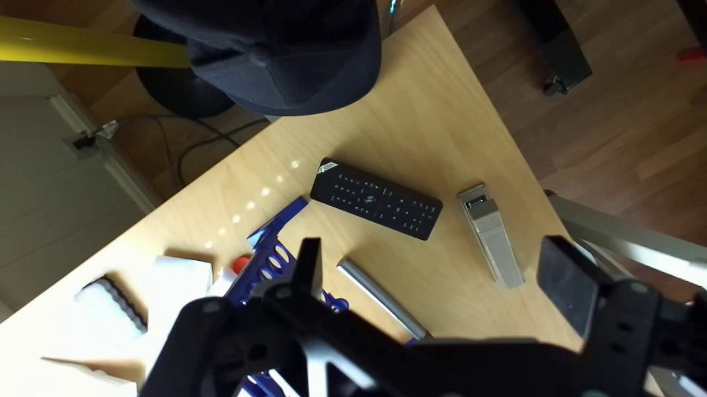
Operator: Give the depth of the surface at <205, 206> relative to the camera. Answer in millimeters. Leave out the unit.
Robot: 543
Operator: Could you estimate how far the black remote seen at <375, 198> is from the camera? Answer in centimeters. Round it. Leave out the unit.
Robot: 49
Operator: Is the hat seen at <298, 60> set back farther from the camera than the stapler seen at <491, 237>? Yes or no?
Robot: No
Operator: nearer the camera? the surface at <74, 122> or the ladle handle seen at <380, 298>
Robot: ladle handle seen at <380, 298>
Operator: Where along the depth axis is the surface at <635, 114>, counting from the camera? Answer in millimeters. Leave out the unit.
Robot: 1168
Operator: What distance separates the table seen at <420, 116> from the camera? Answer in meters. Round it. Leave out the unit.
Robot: 0.49
